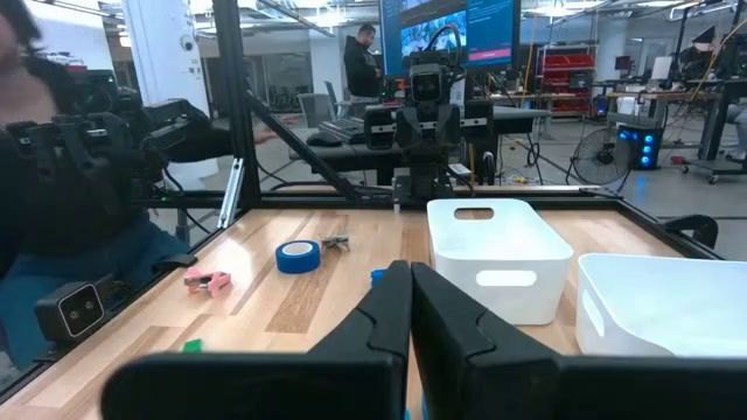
Sideways, where's the pink staple remover located at x=211, y=281 compared to the fingertips? Use a full sentence.
=> The lateral move that lines the hand up with the pink staple remover located at x=211, y=281 is 21.7cm left.
Along the approach vector, what's the offset from the TCP to the blue tape roll located at x=299, y=252? Use a full sentence.
=> For the fingertips to be even with the blue tape roll located at x=299, y=252, the arm must advance 38.5cm.
How far must the jaws travel forward to reach the level of the pink staple remover located at x=211, y=281? Use a full sentence.
=> The axial distance from the jaws to the pink staple remover located at x=211, y=281 is 32.2cm.
Lateral offset direction of the blue tape roll located at x=299, y=252 relative to the TCP: left or right? Use a full sentence.
=> With respect to the fingers, the blue tape roll located at x=299, y=252 is located on the left.
